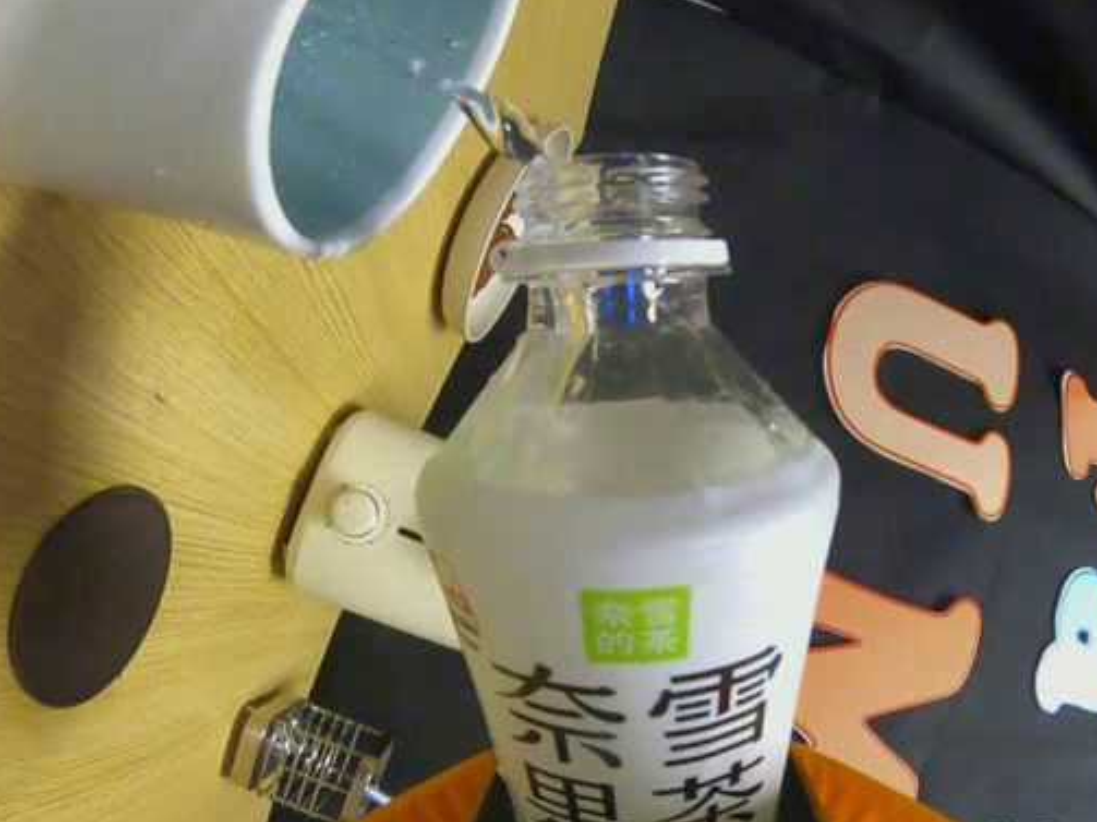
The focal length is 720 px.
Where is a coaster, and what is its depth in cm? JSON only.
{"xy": [90, 596], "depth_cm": 18.3}
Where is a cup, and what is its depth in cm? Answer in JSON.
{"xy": [221, 35], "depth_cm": 4.0}
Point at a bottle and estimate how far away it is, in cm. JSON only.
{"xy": [635, 602], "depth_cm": 8.0}
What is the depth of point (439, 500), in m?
0.085
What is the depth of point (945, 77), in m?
0.831
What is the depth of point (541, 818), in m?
0.104
